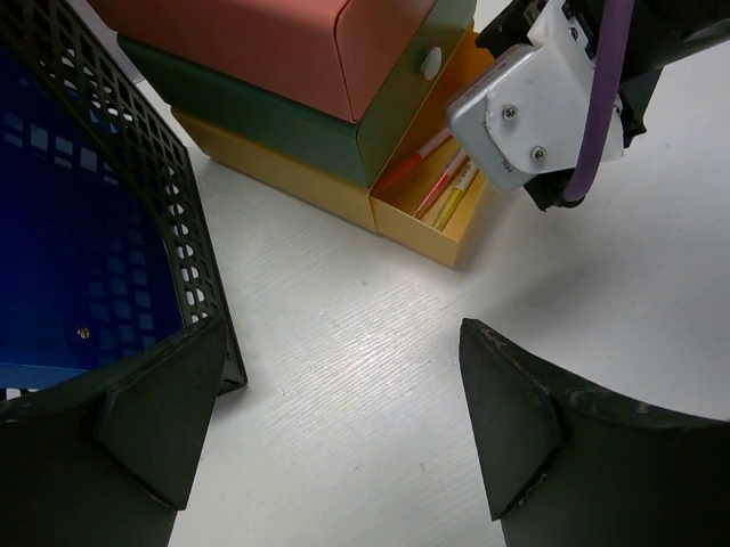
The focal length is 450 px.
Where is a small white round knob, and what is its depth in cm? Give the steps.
Position in the image: (431, 65)
Endpoints: (426, 77), (440, 49)
Size in the image = √((440 - 426)² + (77 - 49)²) = 31 px
True size ≈ 2.1 cm
Depth = focal length × true size / size in the image = 450 × 2.1 / 31 = 30.5 cm
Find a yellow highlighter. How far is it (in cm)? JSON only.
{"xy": [447, 211], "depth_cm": 38.8}
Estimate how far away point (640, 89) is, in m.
0.211
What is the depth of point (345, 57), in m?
0.215
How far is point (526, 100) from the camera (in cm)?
16.4
